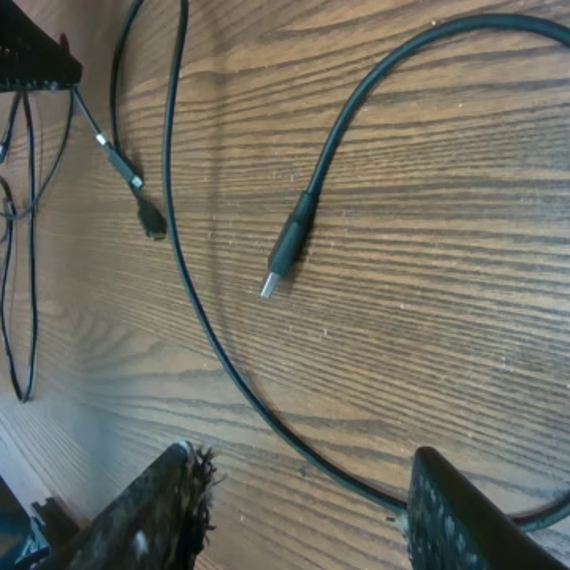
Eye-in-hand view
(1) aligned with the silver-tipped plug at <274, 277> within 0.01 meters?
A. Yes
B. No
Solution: B
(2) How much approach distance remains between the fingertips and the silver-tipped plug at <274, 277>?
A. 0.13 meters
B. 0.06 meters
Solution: A
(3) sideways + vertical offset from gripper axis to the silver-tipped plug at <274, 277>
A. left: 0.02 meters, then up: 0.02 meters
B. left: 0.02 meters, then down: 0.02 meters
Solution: B
